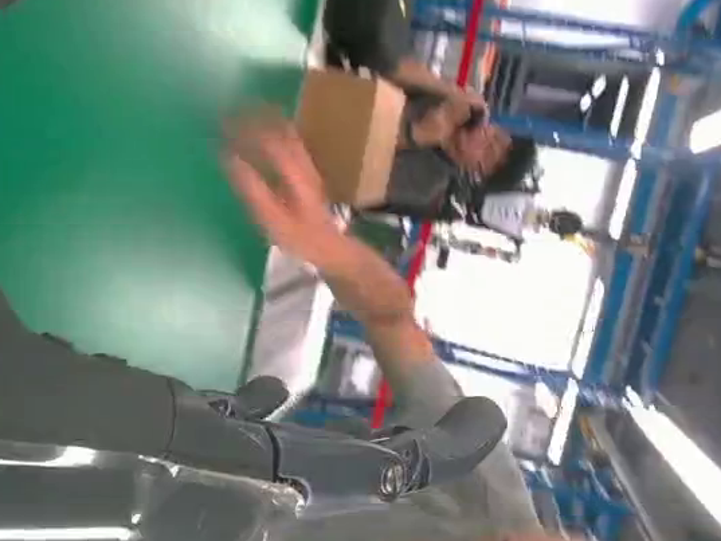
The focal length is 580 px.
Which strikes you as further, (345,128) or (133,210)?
(345,128)

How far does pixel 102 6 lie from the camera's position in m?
0.449

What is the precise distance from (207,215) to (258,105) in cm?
17.9

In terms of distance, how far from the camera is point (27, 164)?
16.04 inches

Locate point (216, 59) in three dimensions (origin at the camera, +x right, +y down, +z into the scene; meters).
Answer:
(-0.161, -0.236, 0.647)

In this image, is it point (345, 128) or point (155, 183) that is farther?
point (345, 128)

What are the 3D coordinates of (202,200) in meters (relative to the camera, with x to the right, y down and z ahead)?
(-0.189, -0.083, 0.689)

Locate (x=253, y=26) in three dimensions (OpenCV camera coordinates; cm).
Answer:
(-13.3, -30.3, 71.6)

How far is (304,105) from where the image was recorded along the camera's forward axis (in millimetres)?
946

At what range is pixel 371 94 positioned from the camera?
0.928m

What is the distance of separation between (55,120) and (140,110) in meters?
0.113

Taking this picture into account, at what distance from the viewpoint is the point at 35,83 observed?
1.309 ft

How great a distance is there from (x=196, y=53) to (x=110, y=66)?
0.475ft

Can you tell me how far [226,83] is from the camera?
683 millimetres

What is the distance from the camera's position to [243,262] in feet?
2.829

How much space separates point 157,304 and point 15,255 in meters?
0.234

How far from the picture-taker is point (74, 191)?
46.2 cm

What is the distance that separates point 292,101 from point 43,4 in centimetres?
52.1

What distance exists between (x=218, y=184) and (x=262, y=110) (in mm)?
146

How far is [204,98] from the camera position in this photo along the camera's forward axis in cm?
64.0
